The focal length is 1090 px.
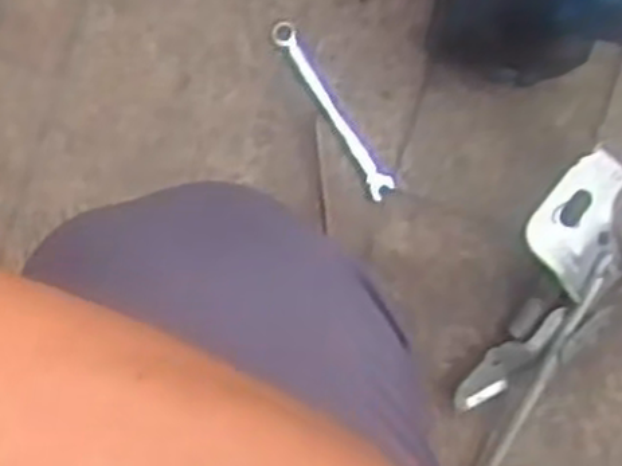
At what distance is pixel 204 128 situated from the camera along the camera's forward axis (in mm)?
604

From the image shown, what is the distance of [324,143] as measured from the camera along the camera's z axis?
1.990 ft

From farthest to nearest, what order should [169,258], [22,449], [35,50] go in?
[35,50]
[169,258]
[22,449]

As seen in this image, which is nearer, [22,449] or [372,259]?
[22,449]

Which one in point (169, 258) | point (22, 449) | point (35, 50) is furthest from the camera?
point (35, 50)

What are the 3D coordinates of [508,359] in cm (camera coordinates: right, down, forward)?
(10.8, 6.9, 61.0)

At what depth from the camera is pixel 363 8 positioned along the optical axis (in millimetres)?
603

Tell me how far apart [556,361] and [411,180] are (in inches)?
4.91

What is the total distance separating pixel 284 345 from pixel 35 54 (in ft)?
1.127

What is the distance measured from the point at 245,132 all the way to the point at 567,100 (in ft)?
0.583

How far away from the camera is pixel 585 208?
1.938ft

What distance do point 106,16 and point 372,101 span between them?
0.156 metres

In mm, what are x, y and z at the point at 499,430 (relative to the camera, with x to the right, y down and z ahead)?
(103, 109, 614)

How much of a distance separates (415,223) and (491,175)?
1.92 inches

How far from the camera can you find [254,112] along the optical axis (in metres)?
0.606

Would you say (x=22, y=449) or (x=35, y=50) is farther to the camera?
(x=35, y=50)

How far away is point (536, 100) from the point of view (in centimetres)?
60.9

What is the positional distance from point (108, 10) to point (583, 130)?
0.888 feet

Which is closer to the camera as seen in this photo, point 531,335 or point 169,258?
point 169,258

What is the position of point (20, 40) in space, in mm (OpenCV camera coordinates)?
(-161, -107, 589)

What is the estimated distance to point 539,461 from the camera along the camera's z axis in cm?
62.8

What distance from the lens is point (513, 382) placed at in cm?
60.9

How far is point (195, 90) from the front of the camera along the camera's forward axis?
60.1cm
